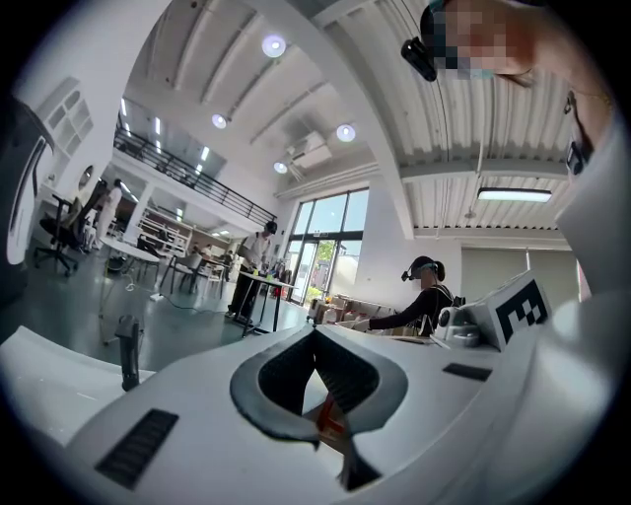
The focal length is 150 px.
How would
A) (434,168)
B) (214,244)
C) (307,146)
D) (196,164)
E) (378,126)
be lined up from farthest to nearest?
(214,244)
(196,164)
(307,146)
(434,168)
(378,126)

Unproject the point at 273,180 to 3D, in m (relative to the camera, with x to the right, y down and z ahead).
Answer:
(-1.938, -3.504, 6.947)

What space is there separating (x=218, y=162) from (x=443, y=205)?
26.174 ft

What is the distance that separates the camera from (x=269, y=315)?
2813mm

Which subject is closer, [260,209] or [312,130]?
[312,130]

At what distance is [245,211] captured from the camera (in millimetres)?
6065

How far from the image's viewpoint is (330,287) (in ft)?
14.61

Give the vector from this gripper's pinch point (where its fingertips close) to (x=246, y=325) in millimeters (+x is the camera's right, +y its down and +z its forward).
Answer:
(-785, 852, 1473)

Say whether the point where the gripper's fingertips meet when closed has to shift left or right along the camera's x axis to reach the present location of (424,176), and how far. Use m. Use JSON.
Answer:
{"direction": "right", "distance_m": 1.414}

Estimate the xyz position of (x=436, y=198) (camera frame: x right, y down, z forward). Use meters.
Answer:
(2.110, -0.875, 2.044)

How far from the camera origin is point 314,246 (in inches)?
214.58

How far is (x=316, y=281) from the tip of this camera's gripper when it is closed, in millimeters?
4827

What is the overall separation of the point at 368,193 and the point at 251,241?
4.19 metres

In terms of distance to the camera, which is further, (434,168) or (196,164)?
(196,164)

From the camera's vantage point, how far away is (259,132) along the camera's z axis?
4879 mm

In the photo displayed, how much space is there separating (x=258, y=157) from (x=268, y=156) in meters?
0.46

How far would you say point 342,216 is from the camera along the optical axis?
5.09m

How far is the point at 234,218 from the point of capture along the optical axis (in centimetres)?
550.2

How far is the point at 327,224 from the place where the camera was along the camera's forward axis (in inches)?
212.15

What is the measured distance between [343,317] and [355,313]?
0.904ft

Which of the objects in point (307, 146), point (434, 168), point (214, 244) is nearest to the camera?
point (434, 168)

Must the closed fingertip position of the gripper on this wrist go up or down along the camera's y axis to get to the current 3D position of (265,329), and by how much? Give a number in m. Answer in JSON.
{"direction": "down", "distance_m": 1.122}

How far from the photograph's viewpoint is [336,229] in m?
5.07

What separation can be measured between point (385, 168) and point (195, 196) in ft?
18.92

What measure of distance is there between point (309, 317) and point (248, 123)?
7033 millimetres

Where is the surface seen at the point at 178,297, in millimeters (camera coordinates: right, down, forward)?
(-2125, 757, 1851)
